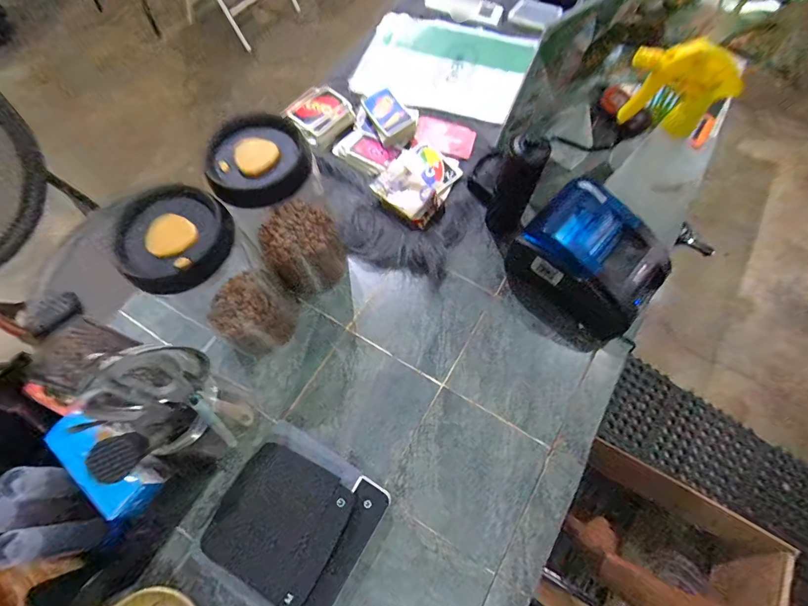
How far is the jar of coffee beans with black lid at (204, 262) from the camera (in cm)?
42.7
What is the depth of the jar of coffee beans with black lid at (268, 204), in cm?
45.6
